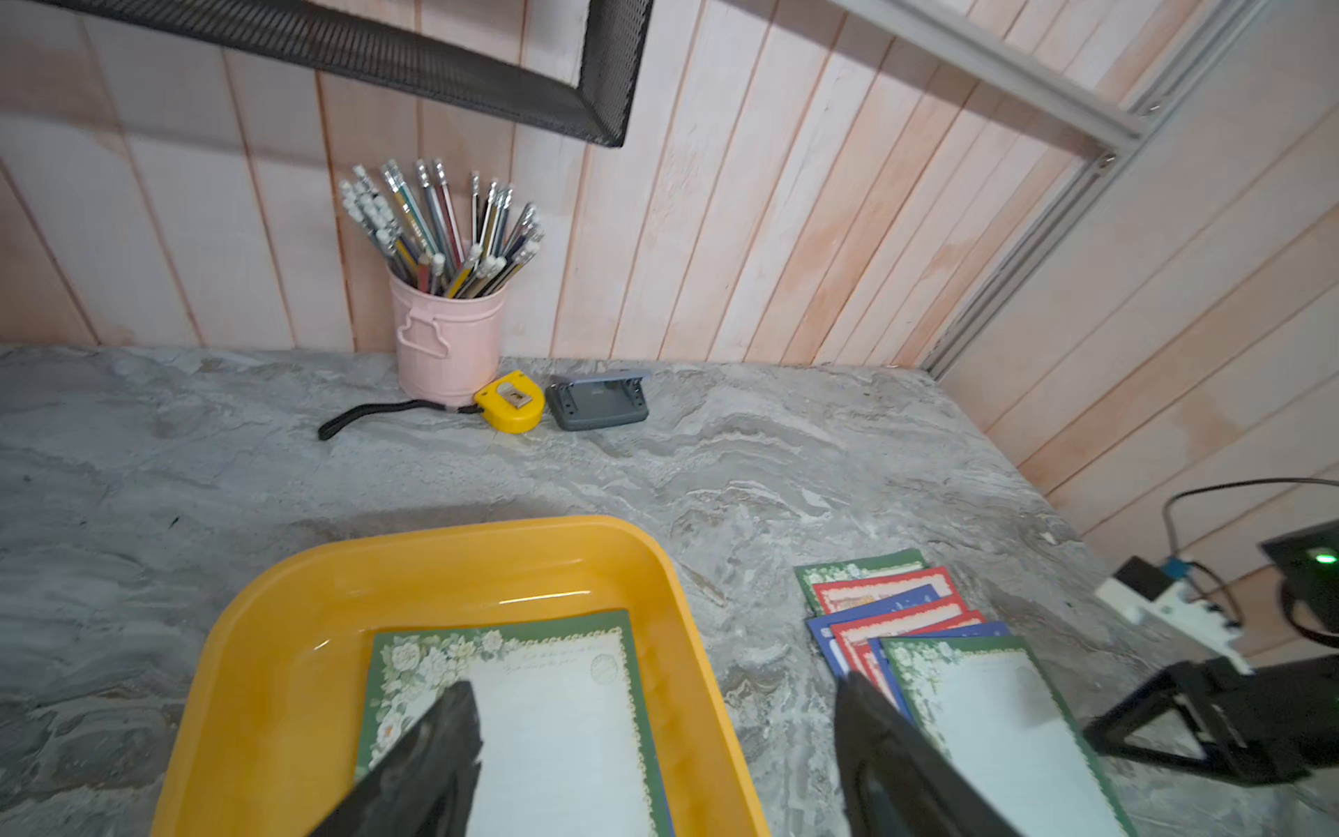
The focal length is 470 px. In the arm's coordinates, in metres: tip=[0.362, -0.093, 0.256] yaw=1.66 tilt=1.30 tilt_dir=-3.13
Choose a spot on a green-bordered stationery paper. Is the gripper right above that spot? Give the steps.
Green-bordered stationery paper: pixel (569, 777)
Going straight down, the gripper lands: below the picture
Error right in the picture ≈ 0.014 m
Error up in the picture ≈ 0.037 m
Picture right, in the arm's axes = (cos(yaw), sin(yaw)) = (cos(1.66), sin(1.66)) = (-0.089, 0.996)
Picture up, in the arm's axes = (-sin(yaw), cos(yaw)) = (-0.996, -0.089)
Move = error right × picture right + error up × picture up = 0.014 × (-0.089, 0.996) + 0.037 × (-0.996, -0.089) = (-0.038, 0.011) m
New position = tip + move = (0.362, -0.093) + (-0.038, 0.011) = (0.324, -0.082) m
Length of the move = √((-0.038)² + 0.011²) = 0.040 m
Lined up (within 0.02 m)? 0.040 ≥ 0.02, so no
